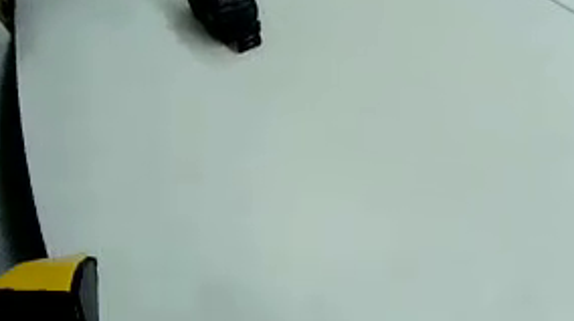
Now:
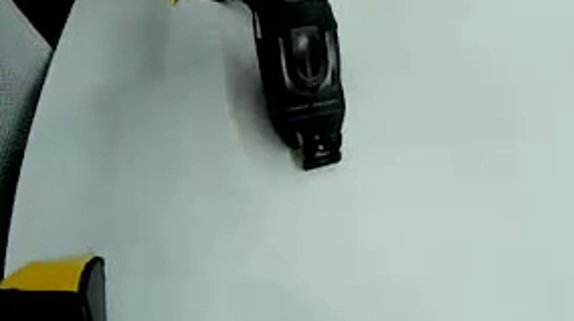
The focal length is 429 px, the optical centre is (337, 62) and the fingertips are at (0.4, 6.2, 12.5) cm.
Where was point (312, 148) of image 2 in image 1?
[242, 37]
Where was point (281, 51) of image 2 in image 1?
out of view
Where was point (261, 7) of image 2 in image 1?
out of view
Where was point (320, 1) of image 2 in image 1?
out of view
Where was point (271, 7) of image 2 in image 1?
out of view
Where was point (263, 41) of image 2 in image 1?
out of view
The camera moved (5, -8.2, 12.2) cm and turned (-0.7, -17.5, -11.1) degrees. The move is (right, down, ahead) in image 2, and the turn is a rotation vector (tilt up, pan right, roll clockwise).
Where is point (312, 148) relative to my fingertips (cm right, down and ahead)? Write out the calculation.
Match in image 1: (242, 37)
Lens distortion: small
With the camera's turn undone = (242, 37) rotated by (0.7, 17.5, 11.1) degrees = (381, 27)
Parallax in y = 27 - 148 = -121 px
Pixels from centre = 27 - 62 = -35 px
Depth = (focal length × move down - pixels from centre × move ahead) / parallax = (429 × (-8.2) - (-35) × 12.2) / (-121) = (-3517.8 - (-427)) / (-121) = -3090.8 / (-121) = 25.5 cm
Right of the camera = (x - centre x) × depth / focal length = (312 - 337) × 25.5 / 429 = -1.5 cm
Down from the camera = (y - centre y) × depth / focal length = (148 - 62) × 25.5 / 429 = 5.1 cm
Offset = (right, down, depth) - fingertips = (-1.5, 5.1, 25.5) - (0.4, 6.2, 12.5) = (-1.9, -1.1, 13.0) cm
Between the fingers? no
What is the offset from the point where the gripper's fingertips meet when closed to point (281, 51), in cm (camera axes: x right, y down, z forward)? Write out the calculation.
Match in image 1: out of view, so can't triangulate
Depth by eye ≈ 23.5 cm
Right of the camera = (x - centre x) × depth / focal length = (281 - 337) × 23.5 / 429 = -3.1 cm
Down from the camera = (y - centre y) × depth / focal length = (51 - 62) × 23.5 / 429 = -0.6 cm
Offset = (right, down, depth) - fingertips = (-3.1, -0.6, 23.5) - (0.4, 6.2, 12.5) = (-3.5, -6.8, 11.0) cm
Between the fingers? no
